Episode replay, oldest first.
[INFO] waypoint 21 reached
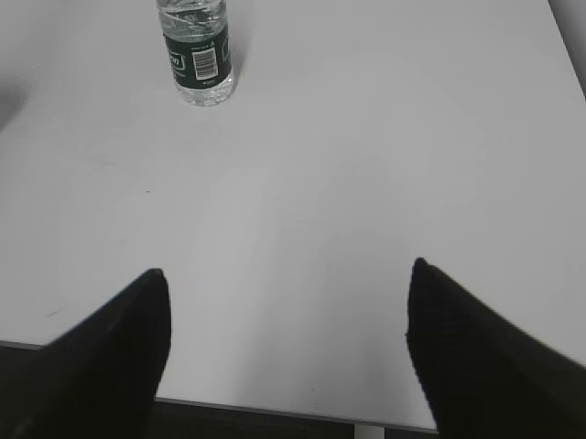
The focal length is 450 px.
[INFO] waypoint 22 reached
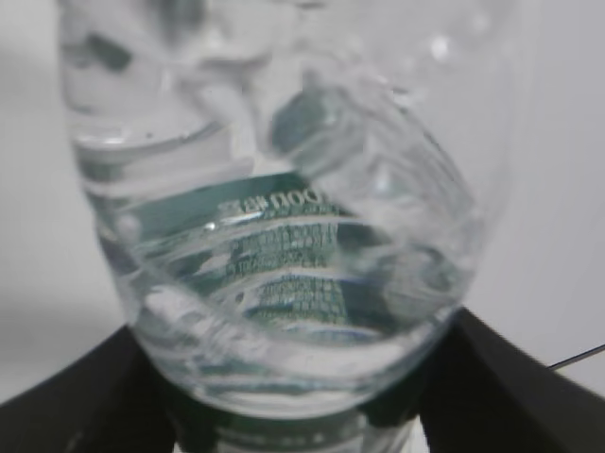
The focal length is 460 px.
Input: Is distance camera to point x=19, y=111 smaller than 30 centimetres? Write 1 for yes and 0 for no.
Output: 1
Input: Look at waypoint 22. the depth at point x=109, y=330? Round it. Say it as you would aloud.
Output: Eighteen centimetres
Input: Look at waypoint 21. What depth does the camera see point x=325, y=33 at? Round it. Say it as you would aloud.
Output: Fifty-three centimetres
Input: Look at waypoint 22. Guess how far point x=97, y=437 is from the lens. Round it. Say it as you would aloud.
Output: Six centimetres
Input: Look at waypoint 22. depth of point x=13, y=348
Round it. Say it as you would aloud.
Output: Fifteen centimetres
